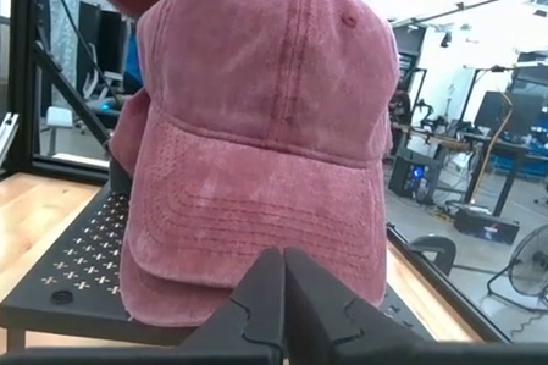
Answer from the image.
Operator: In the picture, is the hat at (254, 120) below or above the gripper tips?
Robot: Above.
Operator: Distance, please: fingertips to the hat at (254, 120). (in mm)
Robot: 67 mm.
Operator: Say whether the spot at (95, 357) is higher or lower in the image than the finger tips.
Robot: Lower.
